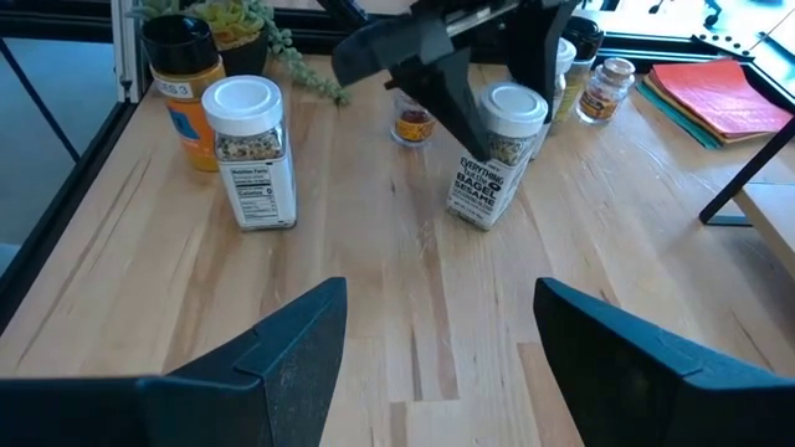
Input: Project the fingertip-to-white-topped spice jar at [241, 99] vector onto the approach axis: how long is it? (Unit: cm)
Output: 15 centimetres along the approach axis.
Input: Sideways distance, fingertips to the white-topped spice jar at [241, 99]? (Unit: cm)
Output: Close to 11 centimetres to the left.
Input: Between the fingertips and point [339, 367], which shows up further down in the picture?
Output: Point [339, 367] is further down in the picture.
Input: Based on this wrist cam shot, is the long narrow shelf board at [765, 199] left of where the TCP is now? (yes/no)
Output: No.
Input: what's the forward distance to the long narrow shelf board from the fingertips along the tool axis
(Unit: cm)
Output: 21 centimetres in the pointing direction.
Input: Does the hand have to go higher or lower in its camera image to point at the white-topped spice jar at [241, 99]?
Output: Go up to aim at the white-topped spice jar at [241, 99].
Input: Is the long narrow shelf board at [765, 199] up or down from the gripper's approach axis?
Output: In the gripper's own frame, pointing straight at the long narrow shelf board at [765, 199] requires the gripper to move down.
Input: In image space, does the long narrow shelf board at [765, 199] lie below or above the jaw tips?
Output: In the photo, the long narrow shelf board at [765, 199] is above the jaw tips.
